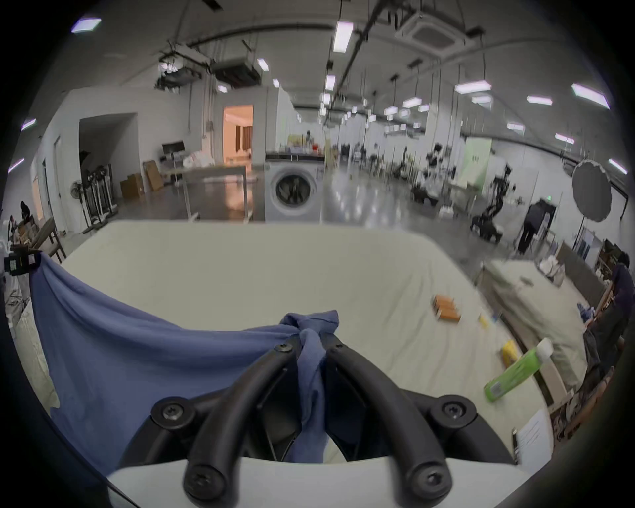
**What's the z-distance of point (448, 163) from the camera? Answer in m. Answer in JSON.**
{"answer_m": 4.96}

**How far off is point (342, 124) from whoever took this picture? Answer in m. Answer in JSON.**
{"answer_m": 6.09}

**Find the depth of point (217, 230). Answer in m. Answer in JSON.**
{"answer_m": 0.72}

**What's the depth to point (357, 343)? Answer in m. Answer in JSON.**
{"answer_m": 0.36}

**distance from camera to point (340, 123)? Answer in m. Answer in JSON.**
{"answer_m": 6.08}

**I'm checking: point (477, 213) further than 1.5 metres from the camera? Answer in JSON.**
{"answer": true}

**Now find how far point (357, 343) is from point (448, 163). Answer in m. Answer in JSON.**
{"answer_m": 7.23}

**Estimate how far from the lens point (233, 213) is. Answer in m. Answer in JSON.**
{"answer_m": 2.45}

